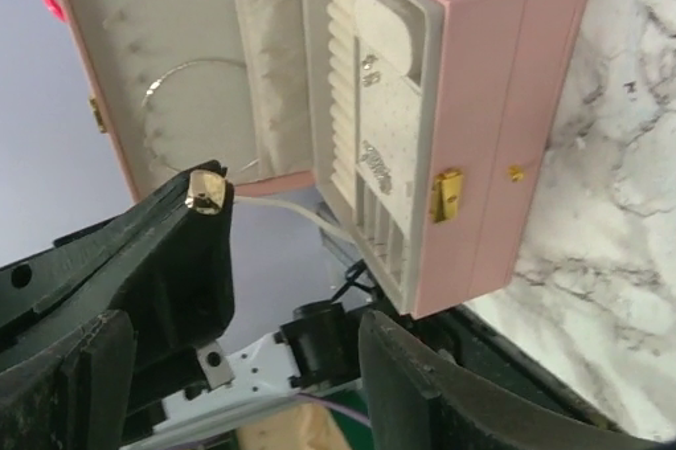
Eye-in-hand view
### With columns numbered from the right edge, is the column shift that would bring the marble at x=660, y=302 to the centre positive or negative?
positive

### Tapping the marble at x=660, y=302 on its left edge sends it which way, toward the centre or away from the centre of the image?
away from the centre

